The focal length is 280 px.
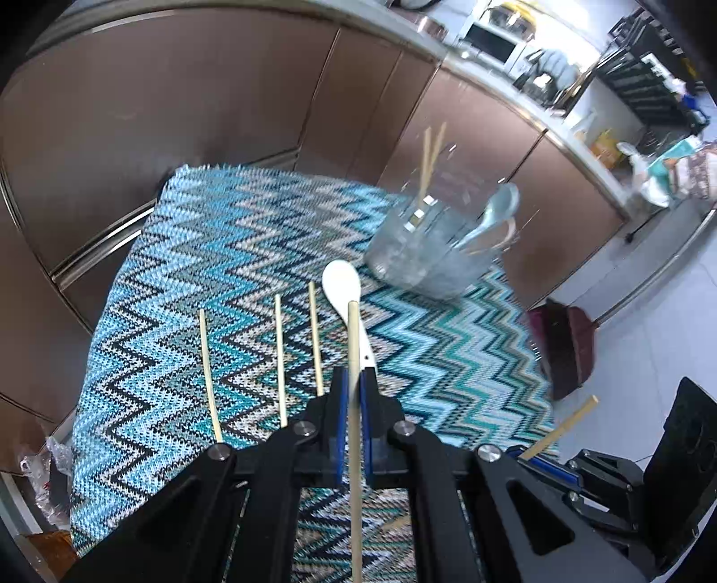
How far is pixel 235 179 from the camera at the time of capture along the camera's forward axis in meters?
0.358

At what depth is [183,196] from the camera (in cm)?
31.1

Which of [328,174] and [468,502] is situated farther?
[328,174]

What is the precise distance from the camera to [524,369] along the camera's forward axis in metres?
0.351

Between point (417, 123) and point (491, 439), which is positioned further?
point (417, 123)

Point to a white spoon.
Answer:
(343, 287)

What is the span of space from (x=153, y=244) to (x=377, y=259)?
27.6 cm

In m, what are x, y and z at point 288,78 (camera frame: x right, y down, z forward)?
(-0.118, -0.401, 0.364)

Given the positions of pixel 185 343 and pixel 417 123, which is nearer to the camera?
pixel 185 343

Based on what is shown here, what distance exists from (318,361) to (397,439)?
18.9 cm

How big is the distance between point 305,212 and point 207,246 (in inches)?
5.67

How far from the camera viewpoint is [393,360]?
288 mm

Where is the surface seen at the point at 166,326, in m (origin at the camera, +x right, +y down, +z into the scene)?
(-0.182, 0.024, 0.221)

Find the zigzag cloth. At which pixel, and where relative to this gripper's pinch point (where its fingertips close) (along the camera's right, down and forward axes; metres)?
(188, 269), offset (-0.181, -0.070, 0.130)

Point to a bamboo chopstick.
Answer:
(353, 350)

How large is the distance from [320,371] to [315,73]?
53.5cm

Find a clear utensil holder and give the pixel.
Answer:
(430,251)

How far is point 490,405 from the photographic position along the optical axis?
0.297 metres

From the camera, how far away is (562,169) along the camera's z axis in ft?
2.225

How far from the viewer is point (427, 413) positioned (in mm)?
266

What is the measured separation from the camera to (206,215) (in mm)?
307
